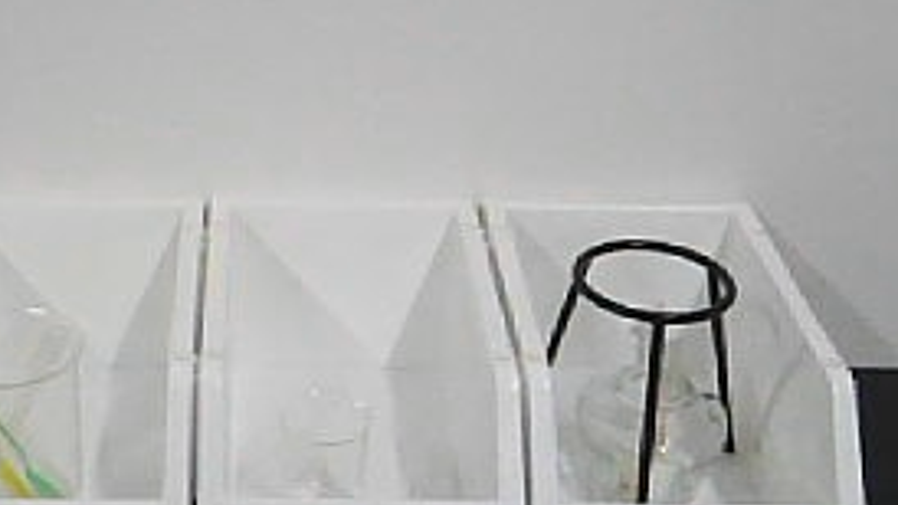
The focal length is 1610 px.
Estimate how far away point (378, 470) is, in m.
0.876
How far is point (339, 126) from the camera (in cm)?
92.1
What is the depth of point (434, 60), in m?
0.903
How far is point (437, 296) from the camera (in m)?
0.944
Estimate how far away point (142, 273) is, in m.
0.950
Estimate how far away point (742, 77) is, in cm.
90.9
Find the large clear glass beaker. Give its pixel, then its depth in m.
(4, 378), 0.957 m
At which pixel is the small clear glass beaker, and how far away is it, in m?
(329, 391), 0.956 m
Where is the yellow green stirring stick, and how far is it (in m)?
(14, 470), 0.872 m
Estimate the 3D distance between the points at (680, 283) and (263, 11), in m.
0.290
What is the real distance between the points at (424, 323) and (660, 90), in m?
0.191
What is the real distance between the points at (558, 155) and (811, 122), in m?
0.145
